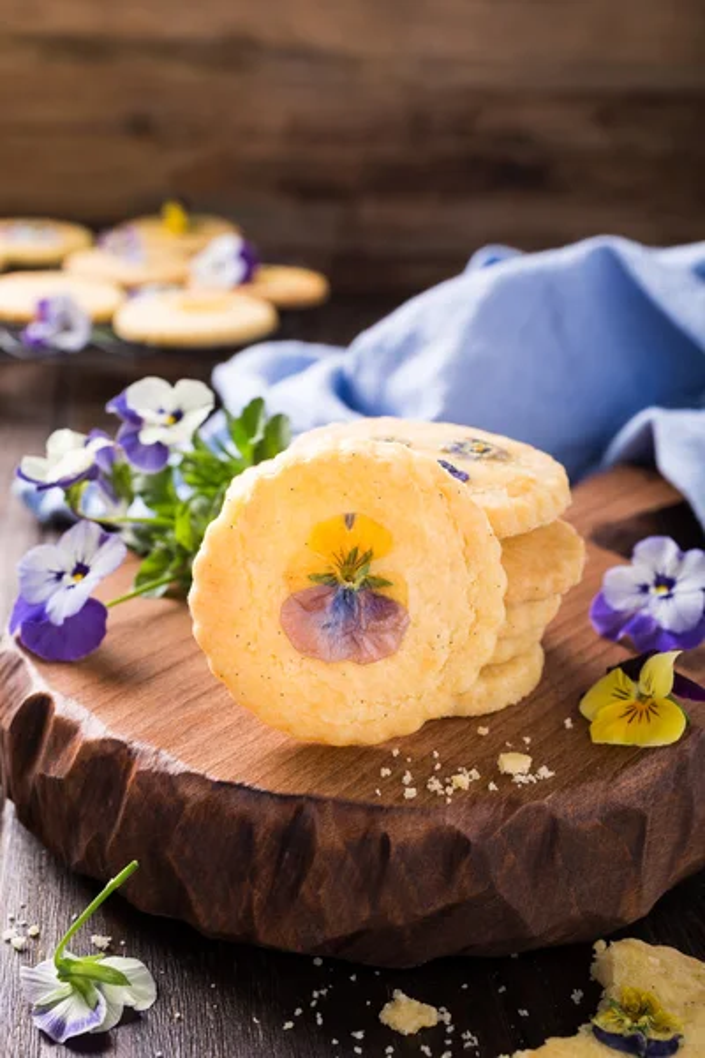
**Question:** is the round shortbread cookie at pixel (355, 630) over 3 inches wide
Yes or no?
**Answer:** no

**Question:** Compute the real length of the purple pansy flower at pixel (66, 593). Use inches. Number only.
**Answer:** 1.4

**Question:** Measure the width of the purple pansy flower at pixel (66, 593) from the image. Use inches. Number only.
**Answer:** 0.9

